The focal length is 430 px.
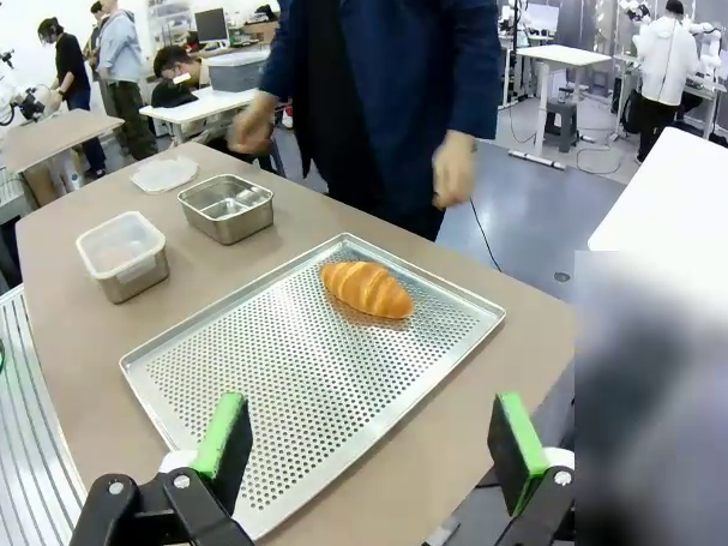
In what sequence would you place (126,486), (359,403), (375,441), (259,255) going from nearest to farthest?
(126,486)
(375,441)
(359,403)
(259,255)

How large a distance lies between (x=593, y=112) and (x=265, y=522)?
5580 millimetres

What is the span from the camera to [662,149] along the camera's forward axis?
3.470 ft

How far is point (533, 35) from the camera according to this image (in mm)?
4032

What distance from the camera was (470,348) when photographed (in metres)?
0.490

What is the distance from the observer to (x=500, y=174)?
3.053m

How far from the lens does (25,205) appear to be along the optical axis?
4.805 feet

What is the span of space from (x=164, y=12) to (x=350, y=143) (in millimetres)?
4460

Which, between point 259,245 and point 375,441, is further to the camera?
point 259,245

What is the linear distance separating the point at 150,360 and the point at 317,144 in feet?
1.895

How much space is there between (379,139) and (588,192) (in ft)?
8.489

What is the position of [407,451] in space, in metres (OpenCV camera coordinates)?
(0.042, 0.174, 0.397)

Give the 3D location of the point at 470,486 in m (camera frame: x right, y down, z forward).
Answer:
(0.099, 0.198, 0.362)

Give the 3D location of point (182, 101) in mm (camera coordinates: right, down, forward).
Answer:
(-790, -747, 1678)

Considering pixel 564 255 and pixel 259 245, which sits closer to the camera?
pixel 259 245

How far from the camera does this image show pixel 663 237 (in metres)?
0.683

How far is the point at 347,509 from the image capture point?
1.150 feet

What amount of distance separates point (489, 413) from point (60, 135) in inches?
90.47

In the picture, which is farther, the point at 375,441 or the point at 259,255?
the point at 259,255

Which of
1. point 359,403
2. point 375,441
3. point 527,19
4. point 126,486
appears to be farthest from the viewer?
point 527,19

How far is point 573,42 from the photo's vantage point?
4.546 meters

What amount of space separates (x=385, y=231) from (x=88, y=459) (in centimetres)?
56.2

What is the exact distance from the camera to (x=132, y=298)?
2.010 feet
